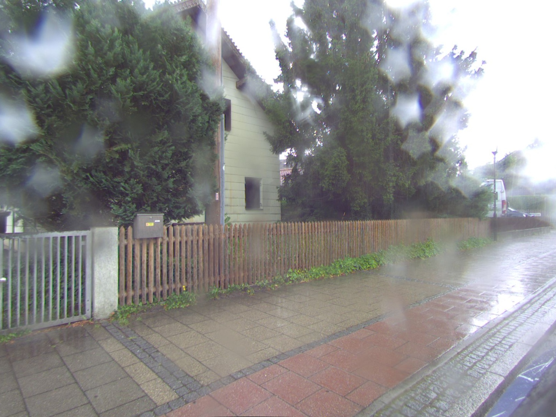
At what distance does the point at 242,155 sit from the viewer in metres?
12.2

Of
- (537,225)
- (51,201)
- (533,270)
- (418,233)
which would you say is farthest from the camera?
(537,225)

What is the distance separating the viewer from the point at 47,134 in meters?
3.81

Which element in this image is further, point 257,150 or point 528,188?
point 528,188

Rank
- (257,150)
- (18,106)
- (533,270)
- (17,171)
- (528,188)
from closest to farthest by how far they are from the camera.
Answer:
(18,106), (17,171), (533,270), (257,150), (528,188)

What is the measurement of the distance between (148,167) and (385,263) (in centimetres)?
613

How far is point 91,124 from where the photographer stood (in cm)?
396

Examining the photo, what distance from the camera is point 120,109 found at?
399cm

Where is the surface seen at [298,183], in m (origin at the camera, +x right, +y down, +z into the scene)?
(0.67, -0.78, 11.39)

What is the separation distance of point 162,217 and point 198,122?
4.51 feet

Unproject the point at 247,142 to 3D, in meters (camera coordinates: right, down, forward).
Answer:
(-1.10, -2.30, 12.43)

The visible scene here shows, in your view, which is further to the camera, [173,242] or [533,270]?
[533,270]

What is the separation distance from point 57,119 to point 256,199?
30.2 ft

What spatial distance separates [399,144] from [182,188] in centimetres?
674

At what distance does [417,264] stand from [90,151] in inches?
331

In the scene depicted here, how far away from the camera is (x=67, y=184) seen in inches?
160

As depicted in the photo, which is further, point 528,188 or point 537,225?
point 528,188

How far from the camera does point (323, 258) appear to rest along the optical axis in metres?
7.15

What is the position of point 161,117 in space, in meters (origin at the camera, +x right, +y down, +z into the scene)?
(-1.54, -1.15, 4.46)

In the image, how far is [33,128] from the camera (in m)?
3.68

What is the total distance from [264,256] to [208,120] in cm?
292

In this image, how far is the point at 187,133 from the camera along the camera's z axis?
4.76 meters

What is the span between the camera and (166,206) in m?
5.06
